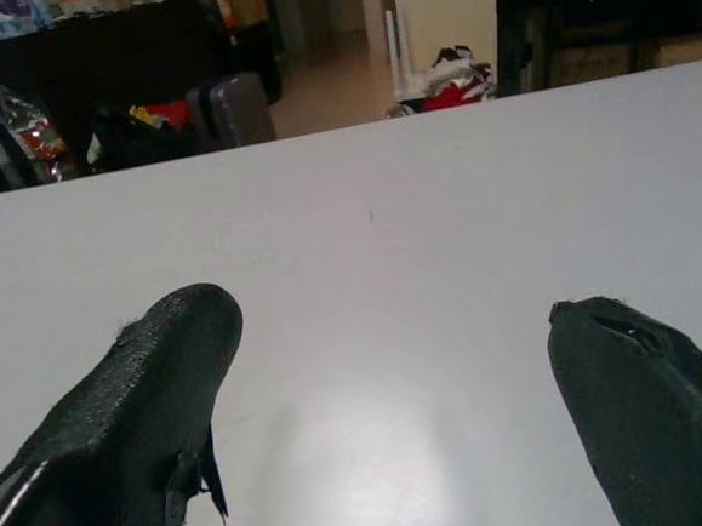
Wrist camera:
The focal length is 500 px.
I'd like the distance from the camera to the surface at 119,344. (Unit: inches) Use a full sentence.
The camera sees the surface at 119,344 at a depth of 3.0 inches.
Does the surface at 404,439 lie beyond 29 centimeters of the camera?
Nope.
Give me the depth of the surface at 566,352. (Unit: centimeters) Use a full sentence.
Relative to the camera, the surface at 566,352 sits at a depth of 9.4 centimeters.
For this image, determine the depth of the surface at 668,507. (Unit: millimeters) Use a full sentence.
The estimated depth of the surface at 668,507 from the camera is 67 millimeters.
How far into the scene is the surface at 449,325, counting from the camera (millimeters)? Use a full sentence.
The camera sees the surface at 449,325 at a depth of 287 millimeters.
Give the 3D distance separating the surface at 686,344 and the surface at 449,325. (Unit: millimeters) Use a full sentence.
The surface at 686,344 and the surface at 449,325 are 219 millimeters apart.
